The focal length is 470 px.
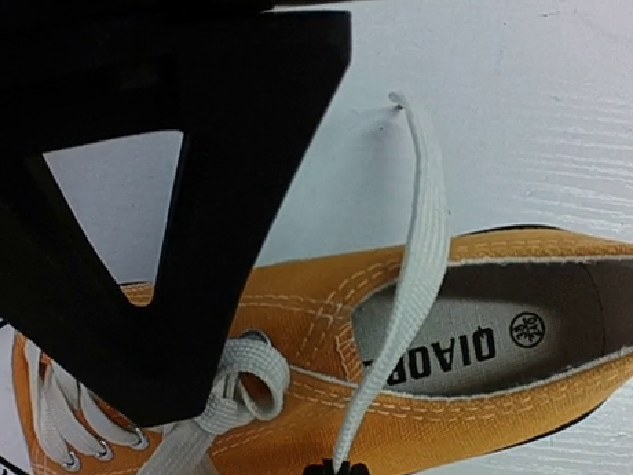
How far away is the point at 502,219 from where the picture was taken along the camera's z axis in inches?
6.44

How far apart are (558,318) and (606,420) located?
0.161 feet

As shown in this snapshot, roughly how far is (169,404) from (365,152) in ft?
0.42

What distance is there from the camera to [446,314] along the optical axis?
14.0cm

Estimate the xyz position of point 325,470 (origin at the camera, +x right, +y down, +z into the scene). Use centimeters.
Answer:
(0.1, 4.6, 8.6)

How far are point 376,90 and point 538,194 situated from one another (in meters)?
0.08

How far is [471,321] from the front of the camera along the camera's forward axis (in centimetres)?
13.7

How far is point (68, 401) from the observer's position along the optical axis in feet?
0.42

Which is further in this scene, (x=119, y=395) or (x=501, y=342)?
(x=501, y=342)

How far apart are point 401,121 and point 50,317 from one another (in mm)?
153

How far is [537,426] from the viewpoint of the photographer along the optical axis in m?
0.10

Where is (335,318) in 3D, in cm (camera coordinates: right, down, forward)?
(0.4, 1.8, 10.2)

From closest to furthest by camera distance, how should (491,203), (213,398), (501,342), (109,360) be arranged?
(109,360) < (213,398) < (501,342) < (491,203)

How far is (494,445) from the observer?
0.345ft

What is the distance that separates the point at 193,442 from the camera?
3.82 inches

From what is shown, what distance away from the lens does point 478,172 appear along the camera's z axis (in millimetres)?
170

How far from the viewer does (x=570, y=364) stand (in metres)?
0.13

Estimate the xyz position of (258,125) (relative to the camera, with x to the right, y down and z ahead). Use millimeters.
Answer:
(-7, -13, 54)

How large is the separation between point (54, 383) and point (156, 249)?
7.5cm

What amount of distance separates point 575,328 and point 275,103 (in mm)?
121

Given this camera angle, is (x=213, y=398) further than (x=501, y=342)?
No

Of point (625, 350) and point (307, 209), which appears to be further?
point (307, 209)

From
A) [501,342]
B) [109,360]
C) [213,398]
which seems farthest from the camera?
[501,342]
